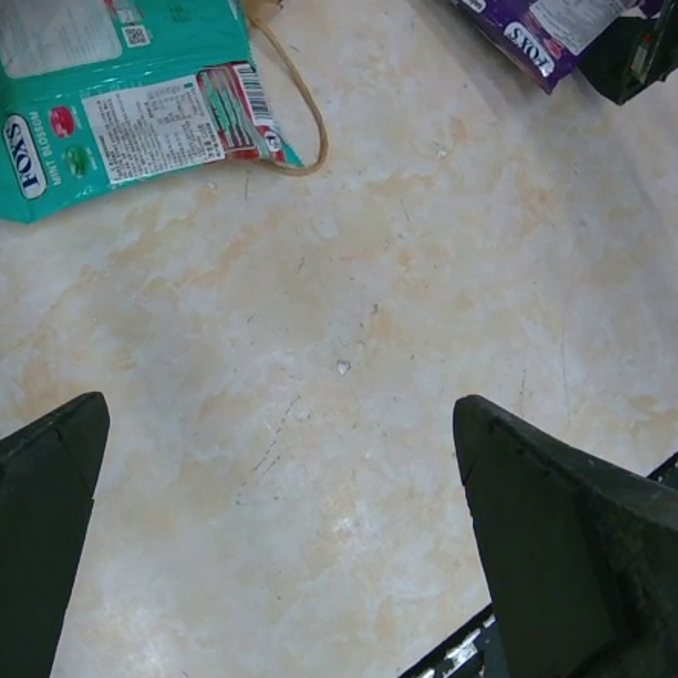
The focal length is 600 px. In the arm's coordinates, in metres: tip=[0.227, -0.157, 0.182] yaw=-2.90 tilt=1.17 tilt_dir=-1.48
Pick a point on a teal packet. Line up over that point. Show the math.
Teal packet: at (109, 95)
Going straight down, the gripper lands at: (177, 456)
Error right in the image ~ -0.048 m
Error up in the image ~ 0.174 m
Image right, in the arm's axes = (cos(yaw), sin(yaw)) = (cos(-2.90), sin(-2.90)) = (-0.971, -0.239)
Image up, in the arm's axes = (-sin(yaw), cos(yaw)) = (0.239, -0.971)
Move = error right * image right + error up * image up = -0.048 * (-0.971, -0.239) + 0.174 * (0.239, -0.971) = (0.088, -0.157) m
Target = tip + move = (0.227, -0.157) + (0.088, -0.157) = (0.315, -0.314) m
Length of the move = sqrt(0.088**2 + (-0.157)**2) = 0.180 m
Lined up before the move (within 0.02 m)? 0.180 >= 0.02, so no
